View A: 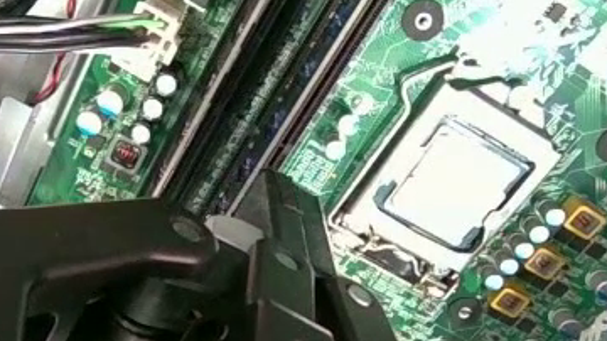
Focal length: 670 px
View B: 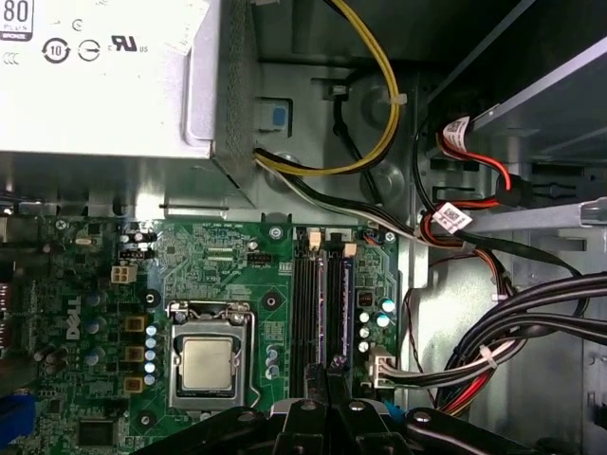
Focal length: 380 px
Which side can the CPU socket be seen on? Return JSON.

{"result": "left"}

